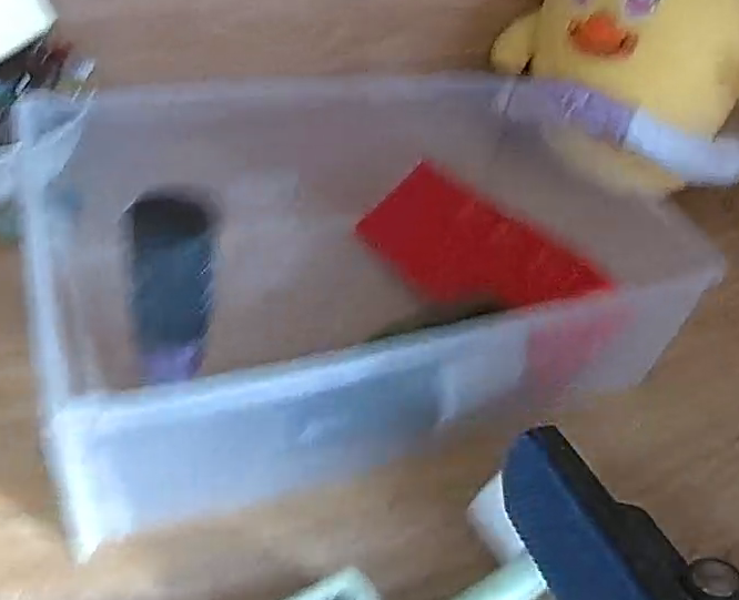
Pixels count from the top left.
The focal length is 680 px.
<question>From the viewpoint of this shot, is the spot at pixel x=208, y=72 under 200 mm away?
[A] No
[B] Yes</question>
<answer>[A] No</answer>
<question>The spot at pixel x=319, y=65 or the spot at pixel x=465, y=184: which one is nearer the camera?
[A] the spot at pixel x=465, y=184
[B] the spot at pixel x=319, y=65</question>
<answer>[A] the spot at pixel x=465, y=184</answer>
<question>Where along the depth axis is the spot at pixel x=270, y=184, counting from the camera?
[A] 321 mm
[B] 161 mm</question>
<answer>[A] 321 mm</answer>
<question>the camera and the spot at pixel x=370, y=410 less than 91 mm apart?
[A] Yes
[B] No</question>
<answer>[B] No</answer>
<question>Let me know the depth of the spot at pixel x=97, y=114.
[A] 420 mm
[B] 257 mm</question>
<answer>[B] 257 mm</answer>
<question>I'd like the distance from the camera to the spot at pixel x=400, y=534.
[A] 404 mm
[B] 229 mm</question>
<answer>[B] 229 mm</answer>
